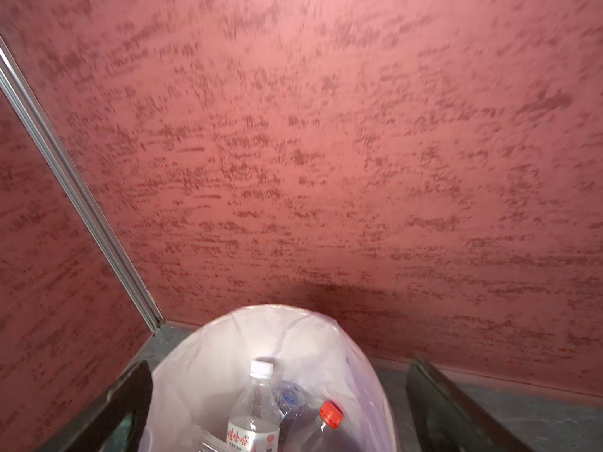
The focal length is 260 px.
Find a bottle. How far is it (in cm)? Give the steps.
Location: (253, 434)
Edge pixels: (232, 408), (280, 414)
Size in the image = √((280 - 232)² + (414 - 408)²) = 48 px
True size ≈ 6.4 cm
Depth = focal length · true size / size in the image = 260 · 6.4 / 48 = 34.7 cm
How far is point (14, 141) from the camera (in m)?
0.532
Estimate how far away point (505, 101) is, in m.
0.288
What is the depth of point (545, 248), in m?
0.351
